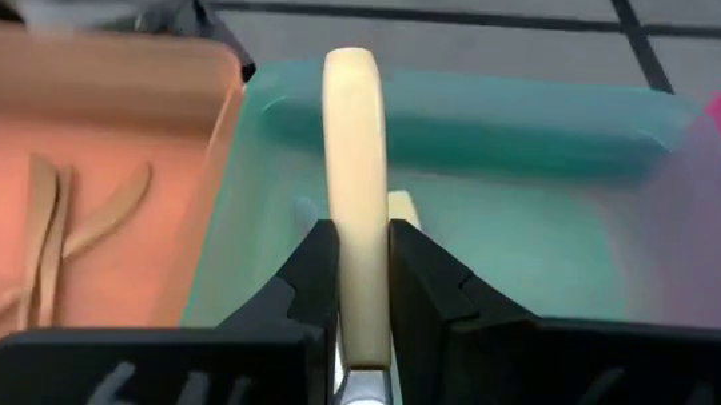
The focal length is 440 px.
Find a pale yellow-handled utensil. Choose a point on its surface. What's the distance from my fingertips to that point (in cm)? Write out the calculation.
Where the fingertips would meet: at (357, 241), depth ≈ 10.9 cm
Pale yellow-handled utensil: at (355, 165), depth ≈ 9.9 cm
Forward = object depth − fingertip depth = 9.9 − 10.9 = -1.0 cm
Right of the fingertips ≈ -0.1 cm
Down from the fingertips ≈ -1.9 cm
Distance = √(forward² + right² + down²) = √((-1.0)² + (-0.1)² + (-1.9)²) = 2.1 cm
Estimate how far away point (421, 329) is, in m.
0.075
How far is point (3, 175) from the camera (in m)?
0.250
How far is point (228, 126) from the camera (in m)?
0.209
